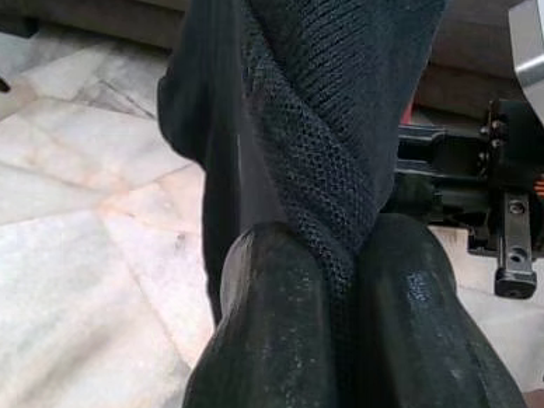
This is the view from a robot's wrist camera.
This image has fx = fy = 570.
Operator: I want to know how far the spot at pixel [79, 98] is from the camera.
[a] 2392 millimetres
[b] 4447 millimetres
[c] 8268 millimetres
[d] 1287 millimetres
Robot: d
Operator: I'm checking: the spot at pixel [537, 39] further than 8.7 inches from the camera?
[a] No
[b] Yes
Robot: a
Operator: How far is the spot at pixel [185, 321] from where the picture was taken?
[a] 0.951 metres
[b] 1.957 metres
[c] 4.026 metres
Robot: a
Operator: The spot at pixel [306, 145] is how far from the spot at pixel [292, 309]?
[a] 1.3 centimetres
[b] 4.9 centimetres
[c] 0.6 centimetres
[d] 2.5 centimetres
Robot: d
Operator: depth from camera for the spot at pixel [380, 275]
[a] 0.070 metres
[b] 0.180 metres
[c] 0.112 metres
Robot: a
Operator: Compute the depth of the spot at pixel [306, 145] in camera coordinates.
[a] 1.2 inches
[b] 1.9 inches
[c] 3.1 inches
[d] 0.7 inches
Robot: c
